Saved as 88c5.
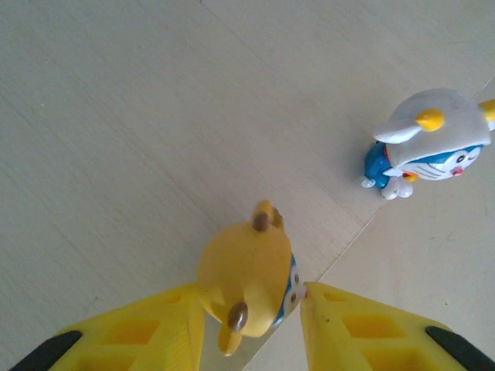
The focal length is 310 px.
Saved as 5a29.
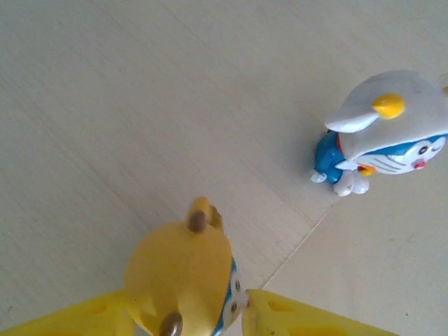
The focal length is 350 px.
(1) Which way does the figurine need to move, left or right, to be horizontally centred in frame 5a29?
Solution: Left.
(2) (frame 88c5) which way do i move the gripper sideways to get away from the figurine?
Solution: Left.
